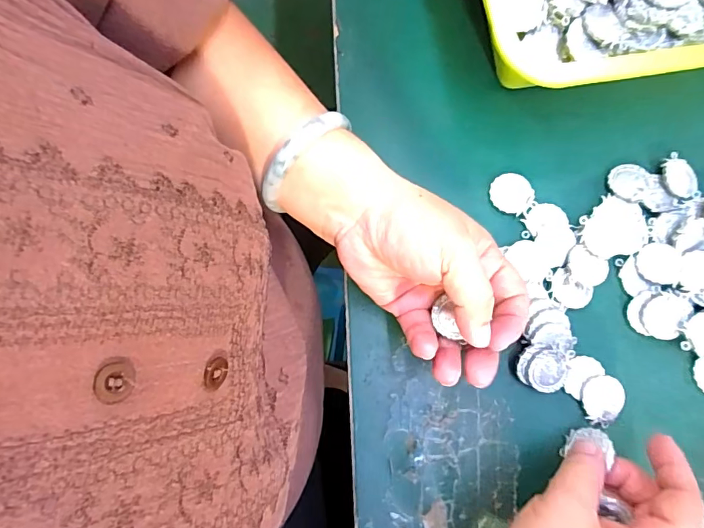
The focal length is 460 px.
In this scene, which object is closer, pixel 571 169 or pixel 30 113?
pixel 30 113

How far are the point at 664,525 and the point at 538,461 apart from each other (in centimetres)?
7.7

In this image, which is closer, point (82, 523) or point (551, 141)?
point (82, 523)

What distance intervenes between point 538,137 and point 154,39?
0.249 metres

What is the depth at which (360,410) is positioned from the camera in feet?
0.943

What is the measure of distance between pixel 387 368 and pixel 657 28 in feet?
0.846

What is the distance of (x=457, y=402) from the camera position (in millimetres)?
289

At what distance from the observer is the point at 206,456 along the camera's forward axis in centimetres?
17.2

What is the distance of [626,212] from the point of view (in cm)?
30.9

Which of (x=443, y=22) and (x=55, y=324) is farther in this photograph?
(x=443, y=22)

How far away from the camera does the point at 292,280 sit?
1.096 feet

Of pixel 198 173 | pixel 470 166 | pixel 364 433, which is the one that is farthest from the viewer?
pixel 470 166

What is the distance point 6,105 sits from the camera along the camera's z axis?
0.130 m

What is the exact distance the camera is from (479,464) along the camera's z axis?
0.283 m

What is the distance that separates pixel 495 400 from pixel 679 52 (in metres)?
0.228

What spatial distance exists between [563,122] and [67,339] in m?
0.325

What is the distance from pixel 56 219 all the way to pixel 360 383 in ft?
0.658

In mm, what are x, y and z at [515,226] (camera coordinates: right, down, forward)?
(110, -25, 309)

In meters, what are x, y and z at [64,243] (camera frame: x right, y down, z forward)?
(-0.087, -0.006, 0.138)

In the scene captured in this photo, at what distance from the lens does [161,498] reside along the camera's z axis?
0.157m

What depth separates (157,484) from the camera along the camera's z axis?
157mm

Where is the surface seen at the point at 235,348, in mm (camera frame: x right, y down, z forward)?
(-48, 35, 188)

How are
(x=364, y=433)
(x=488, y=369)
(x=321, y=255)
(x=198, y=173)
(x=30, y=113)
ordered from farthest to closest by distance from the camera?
(x=321, y=255)
(x=364, y=433)
(x=488, y=369)
(x=198, y=173)
(x=30, y=113)
